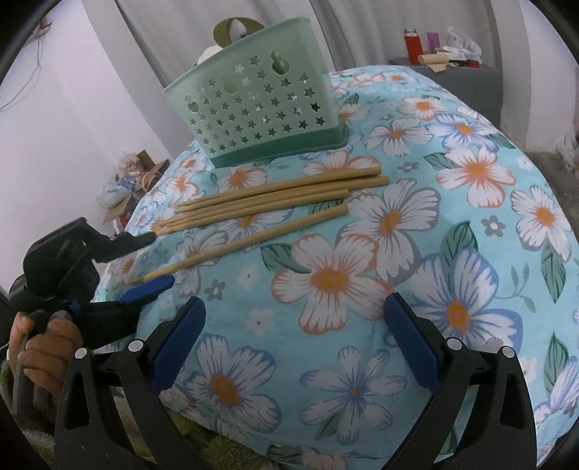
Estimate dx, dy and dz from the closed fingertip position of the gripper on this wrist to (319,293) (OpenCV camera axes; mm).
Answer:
(14, -1, 10)

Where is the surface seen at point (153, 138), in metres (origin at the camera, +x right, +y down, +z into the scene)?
(-0.890, -0.623, 1.067)

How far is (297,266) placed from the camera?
0.516ft

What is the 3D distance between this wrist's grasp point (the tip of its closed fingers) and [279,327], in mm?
25

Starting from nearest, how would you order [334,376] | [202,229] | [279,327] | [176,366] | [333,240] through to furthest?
[176,366]
[334,376]
[279,327]
[333,240]
[202,229]

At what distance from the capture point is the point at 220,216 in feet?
0.718

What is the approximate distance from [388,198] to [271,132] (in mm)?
159

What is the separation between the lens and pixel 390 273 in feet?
0.420

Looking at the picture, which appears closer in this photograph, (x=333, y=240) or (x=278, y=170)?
(x=333, y=240)

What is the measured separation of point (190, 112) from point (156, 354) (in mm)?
276

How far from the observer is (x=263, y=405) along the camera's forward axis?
103 mm

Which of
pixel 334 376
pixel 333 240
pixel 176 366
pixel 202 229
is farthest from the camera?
pixel 202 229

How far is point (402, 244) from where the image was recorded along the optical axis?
0.445 ft

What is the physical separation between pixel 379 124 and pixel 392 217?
0.464ft

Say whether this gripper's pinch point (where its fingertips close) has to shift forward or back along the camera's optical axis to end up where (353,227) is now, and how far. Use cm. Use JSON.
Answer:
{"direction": "forward", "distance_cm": 3.1}

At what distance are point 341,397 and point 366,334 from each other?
3.8 cm

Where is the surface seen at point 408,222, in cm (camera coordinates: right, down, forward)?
(7.9, -1.2, 14.3)

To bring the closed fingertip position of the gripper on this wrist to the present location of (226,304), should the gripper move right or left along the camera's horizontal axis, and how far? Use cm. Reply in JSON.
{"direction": "left", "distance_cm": 5.5}

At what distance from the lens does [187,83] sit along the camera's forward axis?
0.197m

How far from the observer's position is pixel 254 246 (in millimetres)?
184

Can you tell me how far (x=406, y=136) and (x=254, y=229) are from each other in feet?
0.594

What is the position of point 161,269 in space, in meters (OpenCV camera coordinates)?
(-0.151, 0.035, 0.214)

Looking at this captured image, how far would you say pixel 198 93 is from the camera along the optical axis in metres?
0.208

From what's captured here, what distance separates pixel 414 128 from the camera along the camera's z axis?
19.8 cm

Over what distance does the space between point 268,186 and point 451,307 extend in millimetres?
186

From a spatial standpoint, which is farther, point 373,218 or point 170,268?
point 170,268

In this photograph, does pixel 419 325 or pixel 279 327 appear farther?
pixel 279 327
